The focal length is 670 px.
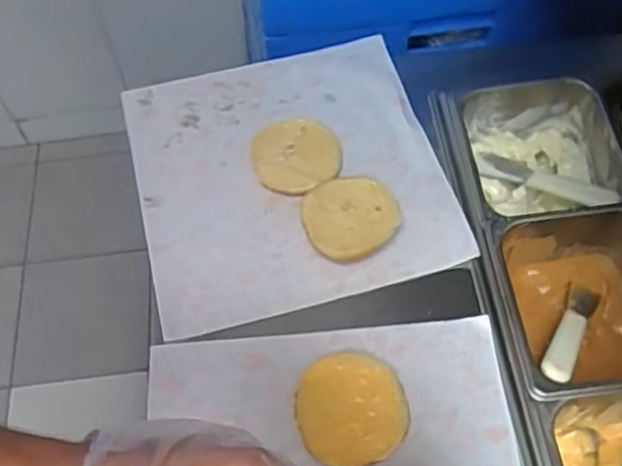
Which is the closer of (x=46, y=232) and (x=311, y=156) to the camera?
(x=311, y=156)

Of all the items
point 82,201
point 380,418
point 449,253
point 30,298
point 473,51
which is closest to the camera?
point 380,418

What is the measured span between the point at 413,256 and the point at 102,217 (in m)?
1.290

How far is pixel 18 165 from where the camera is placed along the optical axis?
1.635 m

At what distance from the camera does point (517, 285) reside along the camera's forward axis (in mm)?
672

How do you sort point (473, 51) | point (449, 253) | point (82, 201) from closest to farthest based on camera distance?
1. point (449, 253)
2. point (473, 51)
3. point (82, 201)

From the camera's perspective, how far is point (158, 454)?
28.7 cm

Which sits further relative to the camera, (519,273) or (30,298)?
(30,298)

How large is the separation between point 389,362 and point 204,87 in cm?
35.8

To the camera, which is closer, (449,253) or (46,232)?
(449,253)

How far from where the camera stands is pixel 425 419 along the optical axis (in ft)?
1.836

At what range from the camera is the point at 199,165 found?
689 millimetres

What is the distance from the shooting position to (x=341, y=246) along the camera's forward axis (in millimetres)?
606

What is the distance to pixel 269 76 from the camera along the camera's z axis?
740 mm

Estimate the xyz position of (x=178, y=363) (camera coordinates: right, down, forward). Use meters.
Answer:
(-0.118, 0.116, 0.592)

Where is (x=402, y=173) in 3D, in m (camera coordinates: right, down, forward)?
(0.095, -0.062, 0.688)

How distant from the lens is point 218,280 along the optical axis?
62.5cm

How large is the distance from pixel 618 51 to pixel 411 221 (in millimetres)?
370

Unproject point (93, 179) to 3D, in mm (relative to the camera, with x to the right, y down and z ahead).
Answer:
(-556, -138, 1704)

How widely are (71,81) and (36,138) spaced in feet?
0.556

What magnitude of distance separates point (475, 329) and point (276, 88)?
13.16 inches

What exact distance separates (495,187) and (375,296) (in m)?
0.206

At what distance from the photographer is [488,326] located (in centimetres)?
59.2
